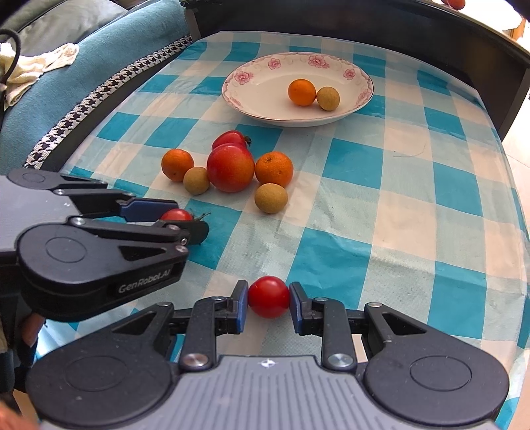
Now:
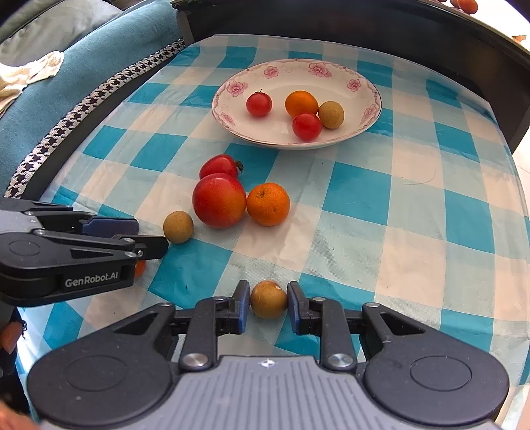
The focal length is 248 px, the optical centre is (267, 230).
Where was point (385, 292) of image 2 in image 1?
[381, 244]
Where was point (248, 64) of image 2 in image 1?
[252, 57]
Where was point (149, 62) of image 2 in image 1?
[159, 56]
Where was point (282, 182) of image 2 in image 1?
[286, 152]
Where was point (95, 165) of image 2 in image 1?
[109, 146]
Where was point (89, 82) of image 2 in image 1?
[104, 72]
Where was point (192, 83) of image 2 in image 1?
[201, 74]
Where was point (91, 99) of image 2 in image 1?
[105, 88]
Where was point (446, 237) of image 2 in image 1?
[435, 201]
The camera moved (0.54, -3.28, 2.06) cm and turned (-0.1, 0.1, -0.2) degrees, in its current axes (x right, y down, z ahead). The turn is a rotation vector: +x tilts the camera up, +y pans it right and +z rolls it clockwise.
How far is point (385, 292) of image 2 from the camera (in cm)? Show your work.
In image 1: (381, 244)
Lens distortion: too large to triangulate
Depth by eye ≈ 15.7 cm
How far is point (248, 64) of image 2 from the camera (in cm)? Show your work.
In image 1: (252, 57)
Lens distortion: too large to triangulate
Depth by eye ≈ 33.2 cm
